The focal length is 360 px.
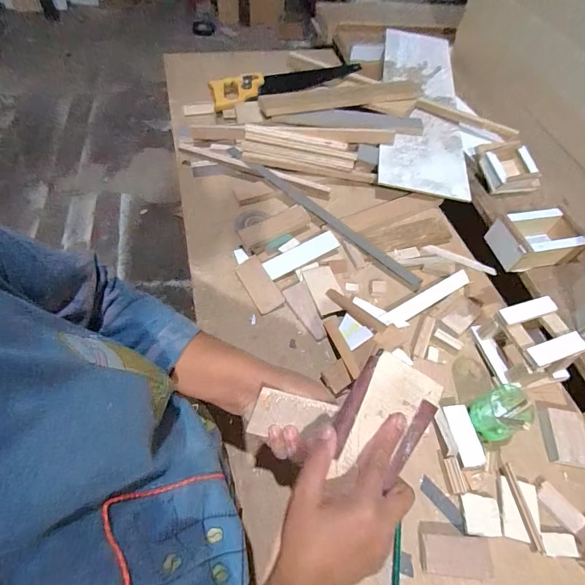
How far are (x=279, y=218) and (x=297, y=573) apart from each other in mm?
543

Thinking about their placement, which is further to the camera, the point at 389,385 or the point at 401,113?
the point at 401,113

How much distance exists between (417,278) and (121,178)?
171.5 cm

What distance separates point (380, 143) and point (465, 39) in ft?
1.720

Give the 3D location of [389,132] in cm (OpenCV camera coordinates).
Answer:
(21.9, -36.1, 80.7)

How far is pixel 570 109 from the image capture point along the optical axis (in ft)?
2.407

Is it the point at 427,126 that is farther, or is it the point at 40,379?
the point at 427,126

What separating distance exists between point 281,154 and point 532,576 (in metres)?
0.767

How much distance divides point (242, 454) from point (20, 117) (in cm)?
254.6

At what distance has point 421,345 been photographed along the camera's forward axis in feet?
1.869

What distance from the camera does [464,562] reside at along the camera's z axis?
1.354 feet

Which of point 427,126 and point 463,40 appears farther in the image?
point 463,40

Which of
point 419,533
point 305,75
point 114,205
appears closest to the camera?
point 419,533

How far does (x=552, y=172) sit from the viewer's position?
2.562 feet

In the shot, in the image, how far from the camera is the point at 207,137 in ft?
2.652

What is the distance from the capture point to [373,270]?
2.129 feet

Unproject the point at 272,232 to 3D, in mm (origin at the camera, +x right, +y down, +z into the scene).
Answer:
(-37, -110, 661)

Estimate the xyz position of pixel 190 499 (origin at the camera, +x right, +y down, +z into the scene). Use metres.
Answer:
(-0.081, 0.165, 0.286)

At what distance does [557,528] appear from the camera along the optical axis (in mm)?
439

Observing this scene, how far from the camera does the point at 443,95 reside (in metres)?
0.935

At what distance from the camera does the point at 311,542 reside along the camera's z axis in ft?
0.932

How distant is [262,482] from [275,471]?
0.78 inches

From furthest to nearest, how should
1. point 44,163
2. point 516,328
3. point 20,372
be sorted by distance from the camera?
point 44,163, point 516,328, point 20,372
